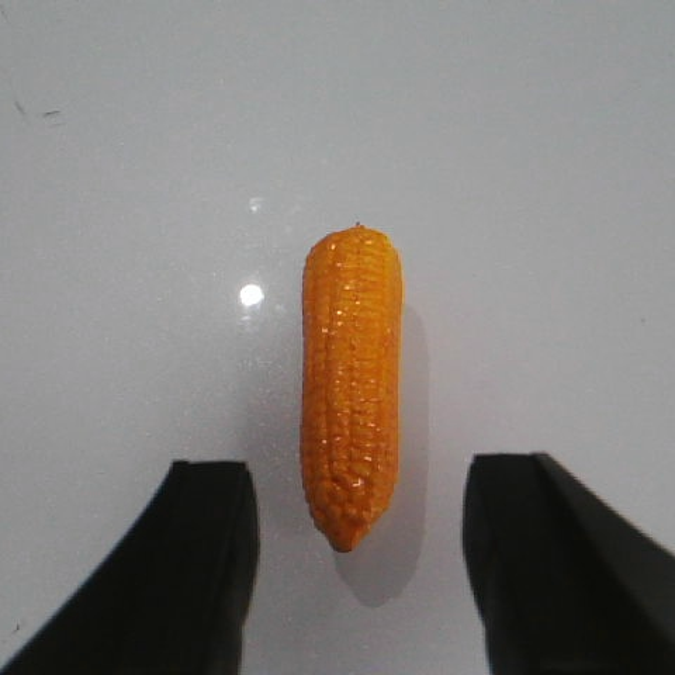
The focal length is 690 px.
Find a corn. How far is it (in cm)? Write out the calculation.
Pixel: (353, 267)
Endpoints: (349, 550), (352, 228)
Apparent span = sqrt((352 - 349)^2 + (550 - 228)^2) = 322 px
Actual span: about 13.3 cm
Distance from the camera = focal length * actual span / apparent span = 690 * 13.3 / 322 = 28.5 cm
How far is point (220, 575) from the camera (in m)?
0.085
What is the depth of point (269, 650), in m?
0.268
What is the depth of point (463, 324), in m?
0.325
